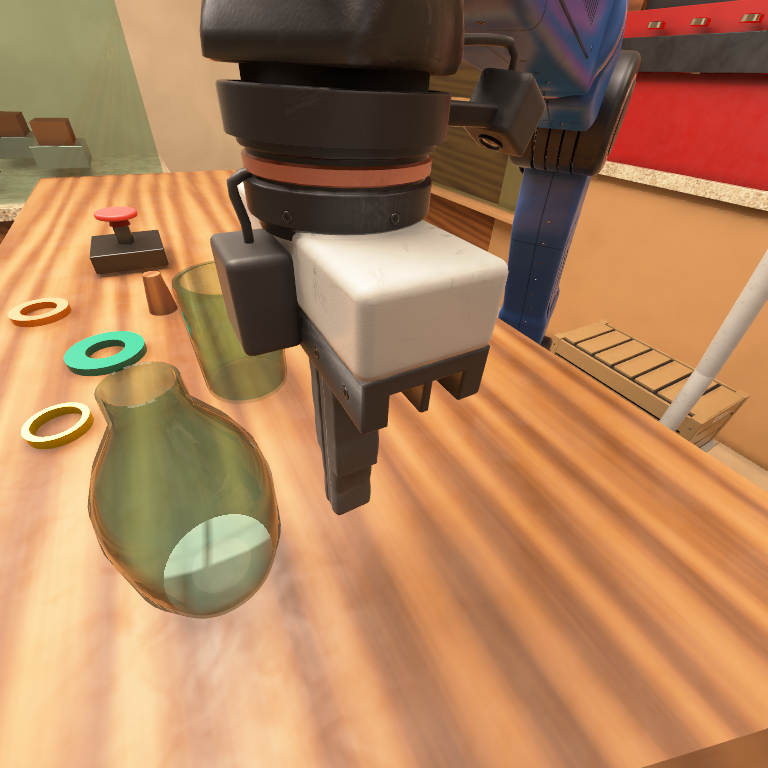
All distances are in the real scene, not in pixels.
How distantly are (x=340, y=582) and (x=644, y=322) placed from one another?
1957mm

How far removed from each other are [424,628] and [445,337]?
224mm

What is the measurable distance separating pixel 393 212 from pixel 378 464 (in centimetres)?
27.1

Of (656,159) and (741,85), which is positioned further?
(656,159)

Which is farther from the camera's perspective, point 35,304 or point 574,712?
point 35,304

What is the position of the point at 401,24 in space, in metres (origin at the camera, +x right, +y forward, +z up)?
(0.004, 0.087, 0.083)

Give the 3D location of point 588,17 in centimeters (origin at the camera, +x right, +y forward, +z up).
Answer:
(12.1, 22.3, 21.6)

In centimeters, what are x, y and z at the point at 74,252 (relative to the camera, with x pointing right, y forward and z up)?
(-58.6, 71.6, 24.9)

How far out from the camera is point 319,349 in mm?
128

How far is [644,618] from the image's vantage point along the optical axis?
259 mm

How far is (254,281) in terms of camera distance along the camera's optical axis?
0.396ft

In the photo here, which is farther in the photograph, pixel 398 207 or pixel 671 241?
pixel 671 241

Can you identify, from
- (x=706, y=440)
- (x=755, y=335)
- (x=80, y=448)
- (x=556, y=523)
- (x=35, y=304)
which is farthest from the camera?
(x=755, y=335)

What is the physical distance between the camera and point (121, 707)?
8.31 inches

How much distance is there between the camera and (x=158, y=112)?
289.7cm

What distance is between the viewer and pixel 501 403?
1.407 feet

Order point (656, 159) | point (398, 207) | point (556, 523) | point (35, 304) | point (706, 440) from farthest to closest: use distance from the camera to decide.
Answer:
point (656, 159), point (706, 440), point (35, 304), point (556, 523), point (398, 207)

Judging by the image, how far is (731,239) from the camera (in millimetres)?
1389

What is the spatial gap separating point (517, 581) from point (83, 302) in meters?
0.676

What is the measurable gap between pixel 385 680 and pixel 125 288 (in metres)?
0.657

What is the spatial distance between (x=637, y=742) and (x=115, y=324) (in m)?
0.663

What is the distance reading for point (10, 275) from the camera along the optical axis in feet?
2.059

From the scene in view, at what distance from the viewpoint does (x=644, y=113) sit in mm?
1499
